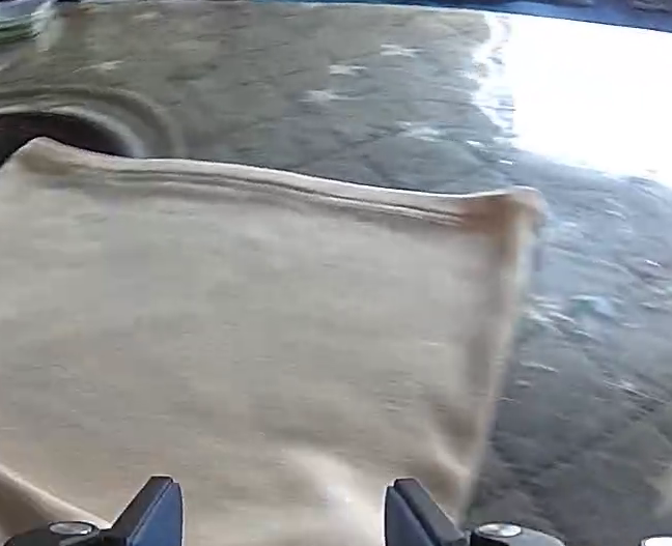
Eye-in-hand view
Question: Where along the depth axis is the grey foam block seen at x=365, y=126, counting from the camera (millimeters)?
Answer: I can't tell, because I don't see any grey foam block.

Question: Point x=108, y=315 — depth (millimeters)?
Answer: It's roughly 305 mm from the lens.

